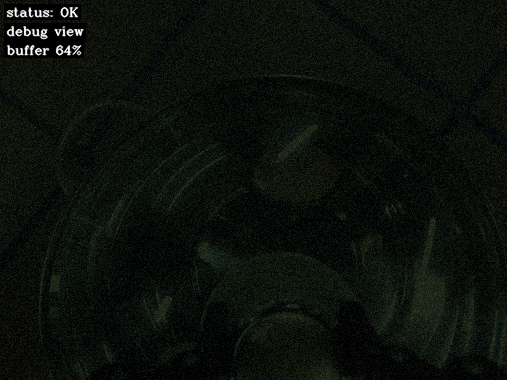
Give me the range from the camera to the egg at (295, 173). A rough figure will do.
263 mm

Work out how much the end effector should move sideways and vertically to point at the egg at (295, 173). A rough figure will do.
16 mm to the right, then 58 mm up

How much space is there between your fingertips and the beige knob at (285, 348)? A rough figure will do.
27 mm

